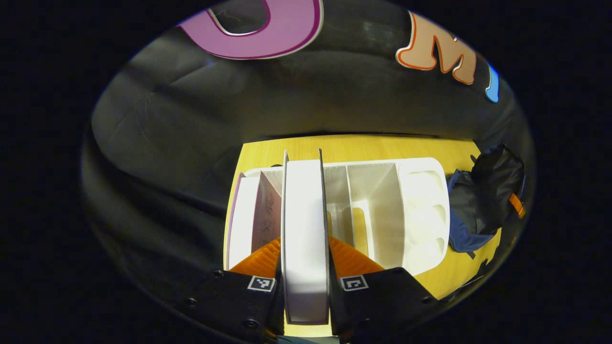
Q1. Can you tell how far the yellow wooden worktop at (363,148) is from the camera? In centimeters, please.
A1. Its depth is about 48.6 centimetres.

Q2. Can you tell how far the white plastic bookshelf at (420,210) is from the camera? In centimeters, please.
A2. It's 19.4 centimetres away.

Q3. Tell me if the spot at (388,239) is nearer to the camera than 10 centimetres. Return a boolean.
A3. false

